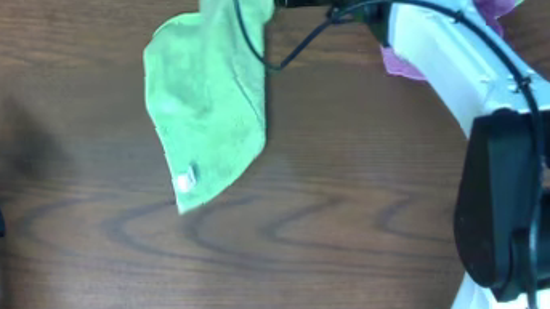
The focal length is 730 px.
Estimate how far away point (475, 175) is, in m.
0.496
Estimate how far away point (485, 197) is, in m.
0.487
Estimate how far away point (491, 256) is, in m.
0.492
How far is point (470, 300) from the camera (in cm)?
58.1
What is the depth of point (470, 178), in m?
0.504
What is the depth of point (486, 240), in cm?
49.5
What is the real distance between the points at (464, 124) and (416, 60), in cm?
8.9
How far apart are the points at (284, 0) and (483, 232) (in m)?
0.372
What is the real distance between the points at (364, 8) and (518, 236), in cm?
25.5
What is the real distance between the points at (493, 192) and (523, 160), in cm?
2.8
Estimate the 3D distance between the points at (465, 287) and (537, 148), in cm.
14.1
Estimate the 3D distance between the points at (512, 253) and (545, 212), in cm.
3.9
